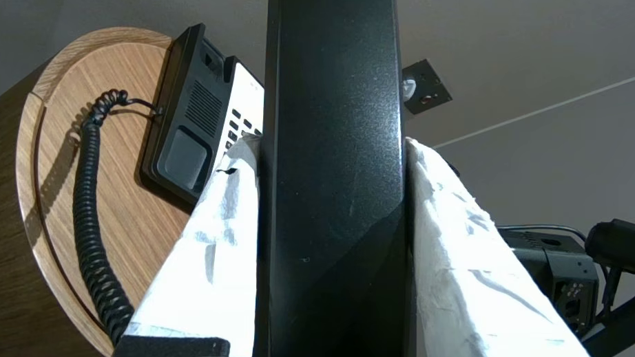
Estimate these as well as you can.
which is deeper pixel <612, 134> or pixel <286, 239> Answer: pixel <612, 134>
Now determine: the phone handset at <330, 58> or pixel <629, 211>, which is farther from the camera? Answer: pixel <629, 211>
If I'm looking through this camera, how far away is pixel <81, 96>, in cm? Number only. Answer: 40.8
